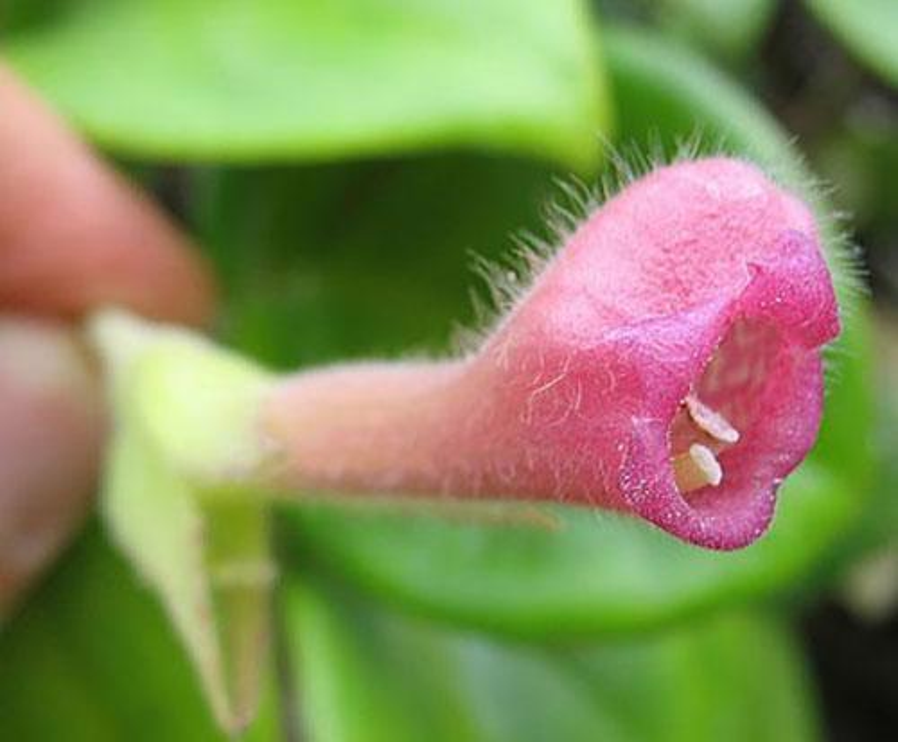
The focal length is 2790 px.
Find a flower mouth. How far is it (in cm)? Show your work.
Position in the image: (733, 415)
Endpoints: (676, 534), (805, 272)
Size in pixels = √((805 - 676)² + (534 - 272)²) = 292 px
Actual size ≈ 1.4 cm
Depth = focal length × actual size / size in pixels = 2790 × 1.4 / 292 = 13.4 cm
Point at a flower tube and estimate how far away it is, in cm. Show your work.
Position in the image: (607, 369)
Endpoints: (279, 477), (834, 299)
Size in pixels = √((834 - 279)² + (477 - 299)²) = 583 px
Actual size ≈ 2.9 cm
Depth = focal length × actual size / size in pixels = 2790 × 2.9 / 583 = 13.9 cm
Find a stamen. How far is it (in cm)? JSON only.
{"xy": [710, 421], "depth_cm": 13.7}
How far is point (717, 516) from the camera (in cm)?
13.5
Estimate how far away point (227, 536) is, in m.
0.18
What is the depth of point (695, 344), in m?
0.13
